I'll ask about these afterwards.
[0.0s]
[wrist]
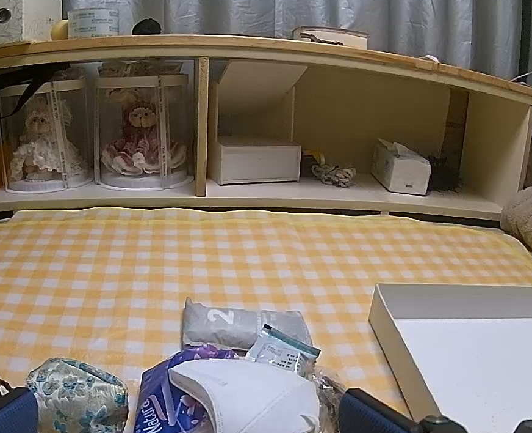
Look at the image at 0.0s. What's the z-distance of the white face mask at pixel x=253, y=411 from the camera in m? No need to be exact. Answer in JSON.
{"result_m": 0.30}
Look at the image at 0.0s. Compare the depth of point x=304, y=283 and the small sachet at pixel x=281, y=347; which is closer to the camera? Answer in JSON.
{"result": "small sachet at pixel x=281, y=347"}
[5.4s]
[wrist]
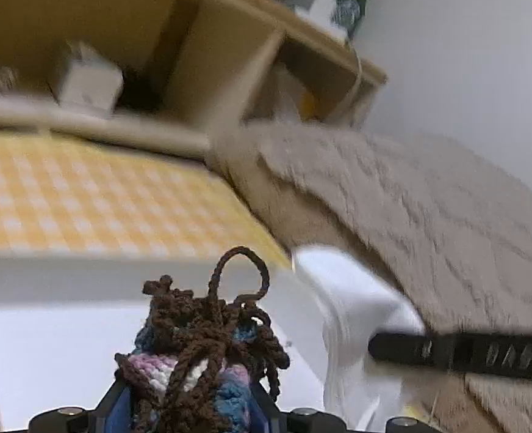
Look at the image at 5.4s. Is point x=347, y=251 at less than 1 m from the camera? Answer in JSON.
{"result": true}
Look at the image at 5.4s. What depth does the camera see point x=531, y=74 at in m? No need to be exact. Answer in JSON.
{"result_m": 0.76}
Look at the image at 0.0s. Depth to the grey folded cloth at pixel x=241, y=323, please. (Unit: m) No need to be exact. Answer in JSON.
{"result_m": 0.48}
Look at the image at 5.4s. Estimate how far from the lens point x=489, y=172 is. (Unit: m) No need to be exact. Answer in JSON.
{"result_m": 0.69}
